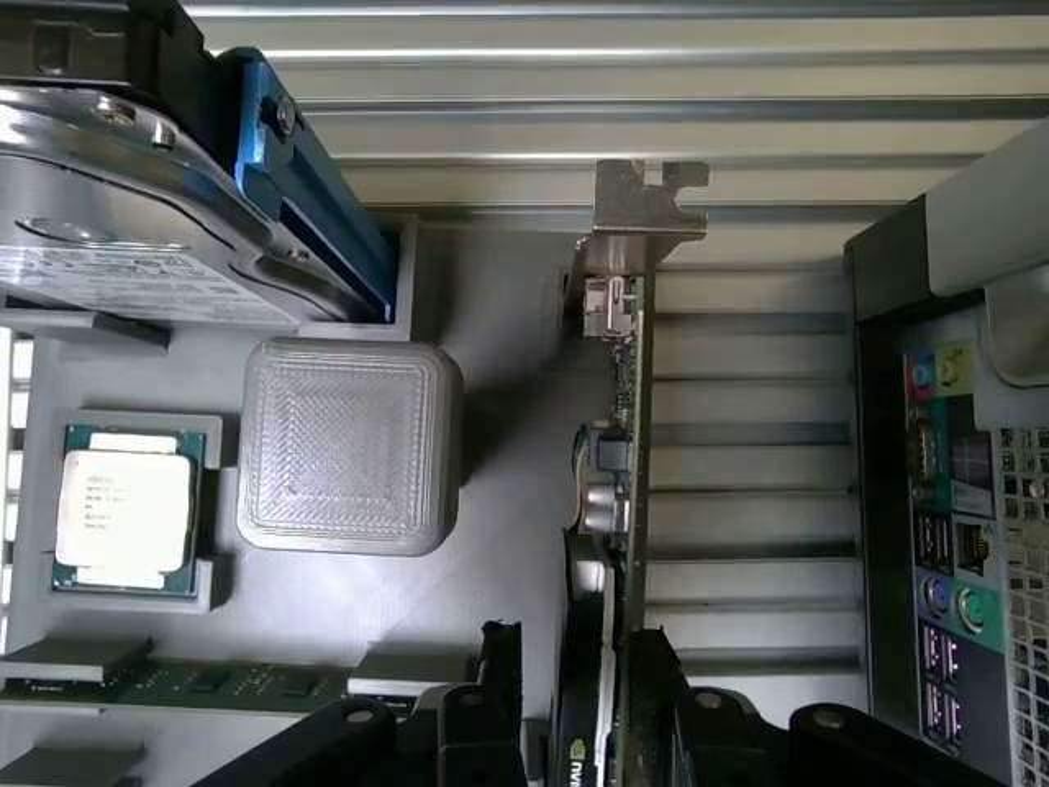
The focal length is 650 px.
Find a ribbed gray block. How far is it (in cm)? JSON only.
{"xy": [348, 445], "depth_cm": 8.4}
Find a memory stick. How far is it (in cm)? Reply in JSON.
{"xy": [166, 679], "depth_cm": 20.5}
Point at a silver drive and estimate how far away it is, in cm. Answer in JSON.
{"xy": [133, 215], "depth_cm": 10.8}
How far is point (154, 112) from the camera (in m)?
0.08
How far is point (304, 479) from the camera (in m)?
0.08
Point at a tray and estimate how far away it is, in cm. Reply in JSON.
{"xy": [494, 328], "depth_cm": 22.6}
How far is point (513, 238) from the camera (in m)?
0.23
